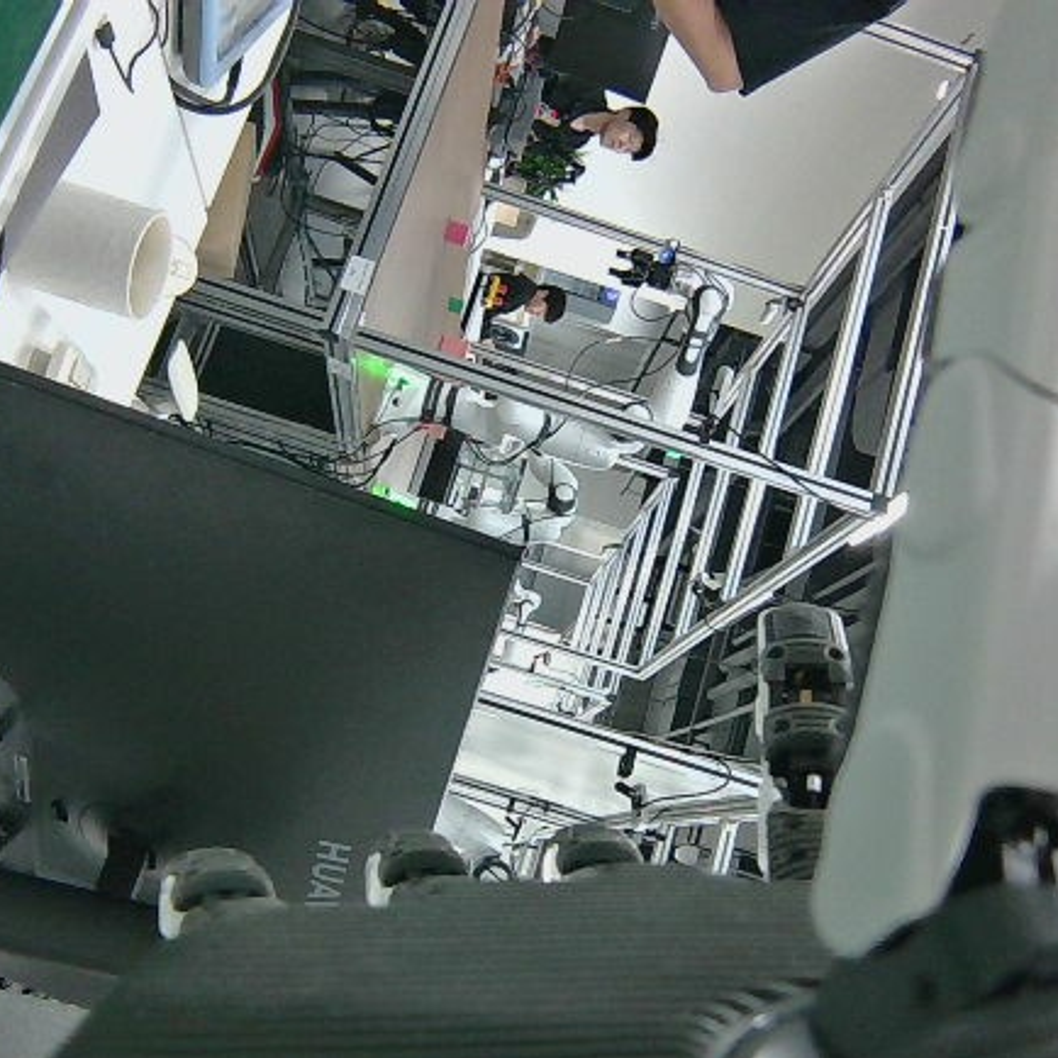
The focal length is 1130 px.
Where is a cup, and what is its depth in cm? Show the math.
Location: (98, 249)
Edges: (88, 305), (122, 201)
Span in the image = √((122 - 88)² + (305 - 201)²) = 109 px
Real span ≈ 7.9 cm
Distance from the camera = focal length · real span / span in the image = 1130 · 7.9 / 109 = 81.9 cm
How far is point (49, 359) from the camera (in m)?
0.921
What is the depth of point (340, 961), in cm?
9.2
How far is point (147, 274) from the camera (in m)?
0.890
